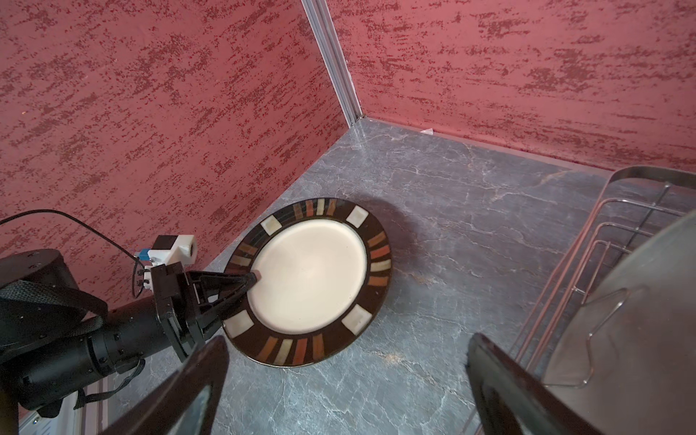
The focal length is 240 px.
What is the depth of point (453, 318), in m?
0.29
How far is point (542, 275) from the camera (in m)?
0.28
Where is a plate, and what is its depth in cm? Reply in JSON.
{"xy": [317, 251], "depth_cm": 35.0}
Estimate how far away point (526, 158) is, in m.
0.38
